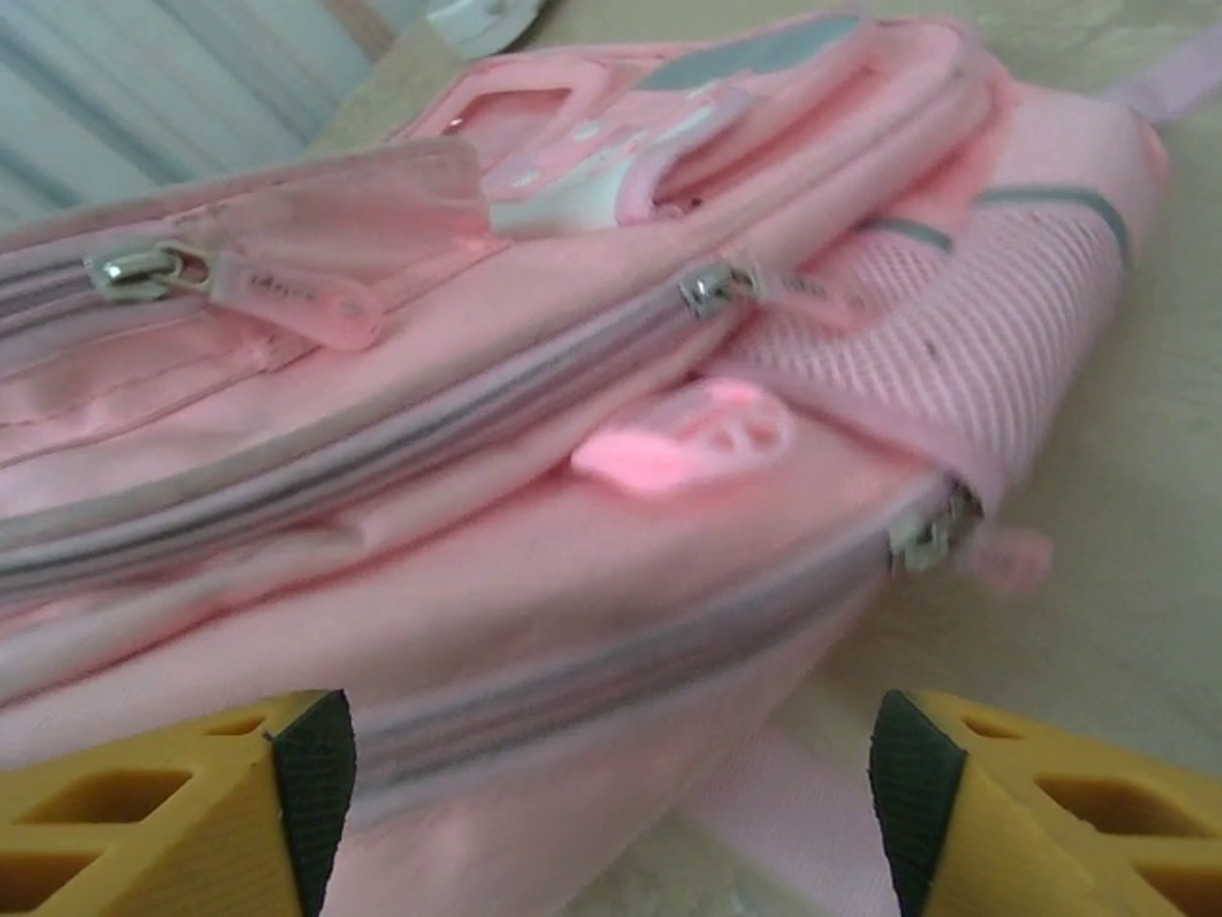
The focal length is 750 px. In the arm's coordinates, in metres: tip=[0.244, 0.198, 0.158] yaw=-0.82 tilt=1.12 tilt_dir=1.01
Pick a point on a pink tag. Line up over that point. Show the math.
Pink tag: at (718, 428)
Going straight down, the gripper lands at: (870, 844)
Gap right in the image: about 0.009 m (as if seen from straight overhead; perspective puts the point's pixel left of the landing spot)
Gap up in the image: about 0.059 m
Image right, in the arm's axes = (cos(yaw), sin(yaw)) = (cos(-0.82), sin(-0.82)) = (0.682, -0.731)
Image up, in the arm's axes = (-sin(yaw), cos(yaw)) = (0.731, 0.682)
Move = gap right * image right + gap up * image up = 0.009 * (0.682, -0.731) + 0.059 * (0.731, 0.682) = (0.049, 0.034) m
Goal = tip + move = (0.244, 0.198) + (0.049, 0.034) = (0.293, 0.232) m
Distance to move = sqrt(0.049^2 + 0.034^2) = 0.060 m
Lined up to begin with (within 0.02 m)? 0.060 >= 0.02, so no
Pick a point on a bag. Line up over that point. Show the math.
Bag: at (524, 425)
Going straight down, the gripper lands at: (870, 844)
Gap right in the image: about -0.025 m
Gap up in the image: about 0.061 m
Image right, in the arm's axes = (cos(yaw), sin(yaw)) = (cos(-0.82), sin(-0.82)) = (0.682, -0.731)
Image up, in the arm's axes = (-sin(yaw), cos(yaw)) = (0.731, 0.682)
Move = gap right * image right + gap up * image up = -0.025 * (0.682, -0.731) + 0.061 * (0.731, 0.682) = (0.028, 0.060) m
Goal = tip + move = (0.244, 0.198) + (0.028, 0.060) = (0.272, 0.258) m
Distance to move = sqrt(0.028^2 + 0.060^2) = 0.066 m
Lined up to begin with (within 0.02 m)? 0.066 >= 0.02, so no
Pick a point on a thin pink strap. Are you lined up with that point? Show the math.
Thin pink strap: at (774, 803)
Going straight down, the gripper lands at: (870, 844)
Gap right in the image: about -0.026 m
Gap up in the image: about 0.012 m
Image right, in the arm's axes = (cos(yaw), sin(yaw)) = (cos(-0.82), sin(-0.82)) = (0.682, -0.731)
Image up, in the arm's axes = (-sin(yaw), cos(yaw)) = (0.731, 0.682)
Move = gap right * image right + gap up * image up = -0.026 * (0.682, -0.731) + 0.012 * (0.731, 0.682) = (-0.009, 0.027) m
Goal = tip + move = (0.244, 0.198) + (-0.009, 0.027) = (0.235, 0.225) m
Distance to move = sqrt((-0.009)^2 + 0.027^2) = 0.028 m
Lined up (within 0.02 m)? 0.028 >= 0.02, so no
